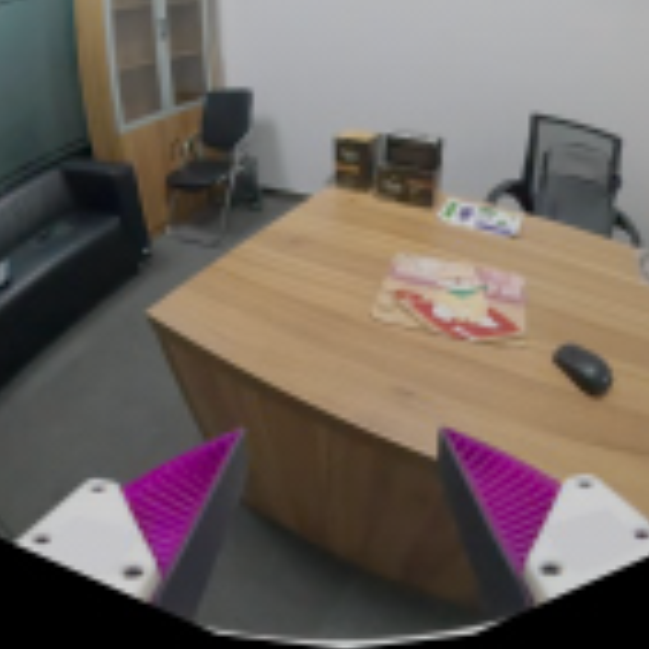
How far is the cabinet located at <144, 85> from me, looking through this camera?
I'd estimate 182.6cm.
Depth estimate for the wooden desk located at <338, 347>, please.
Around 61.2cm.
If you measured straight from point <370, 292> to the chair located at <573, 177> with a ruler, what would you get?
That's roughly 113.6cm.
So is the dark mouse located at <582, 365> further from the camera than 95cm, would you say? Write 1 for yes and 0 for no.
0
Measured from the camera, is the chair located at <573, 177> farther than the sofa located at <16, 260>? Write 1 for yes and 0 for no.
0
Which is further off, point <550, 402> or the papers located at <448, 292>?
The papers located at <448, 292> is the more distant one.
